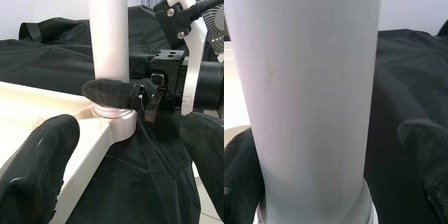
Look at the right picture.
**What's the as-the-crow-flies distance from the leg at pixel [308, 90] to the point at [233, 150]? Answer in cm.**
Approx. 3.3 centimetres

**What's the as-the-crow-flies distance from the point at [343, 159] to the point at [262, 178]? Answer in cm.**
Approx. 2.9 centimetres

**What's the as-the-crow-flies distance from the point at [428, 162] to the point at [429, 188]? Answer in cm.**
Approx. 0.9 centimetres

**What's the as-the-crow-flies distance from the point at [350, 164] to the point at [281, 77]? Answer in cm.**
Approx. 3.3 centimetres

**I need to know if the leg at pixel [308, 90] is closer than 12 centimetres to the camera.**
Yes

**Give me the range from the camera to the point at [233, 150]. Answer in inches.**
Approx. 2.5 inches

